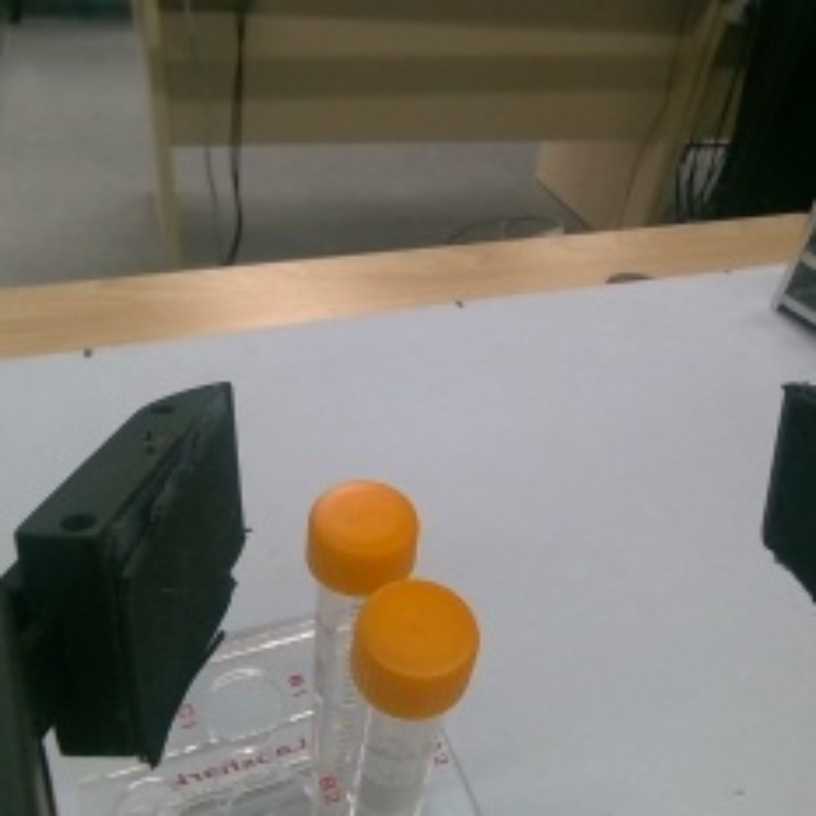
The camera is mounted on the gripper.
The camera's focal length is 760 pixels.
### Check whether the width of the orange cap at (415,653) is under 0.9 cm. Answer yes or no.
no

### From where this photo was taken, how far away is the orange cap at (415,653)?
Somewhere near 12.2 cm.

